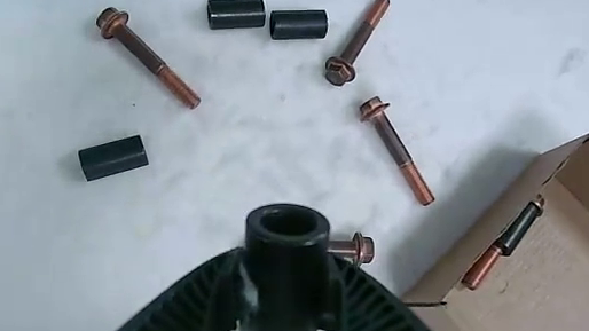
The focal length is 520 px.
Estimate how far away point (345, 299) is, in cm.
11.0
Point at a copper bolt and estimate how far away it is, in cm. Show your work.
Location: (111, 22)
Opposite edges: (102, 12), (196, 106)
Apparent size = sqrt((196 - 102)**2 + (106 - 12)**2) = 133 px
Real size ~ 7.3 cm
Distance from the camera = focal length * real size / apparent size = 520 * 7.3 / 133 = 28.5 cm
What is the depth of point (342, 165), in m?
0.314
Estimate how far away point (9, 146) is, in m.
0.282
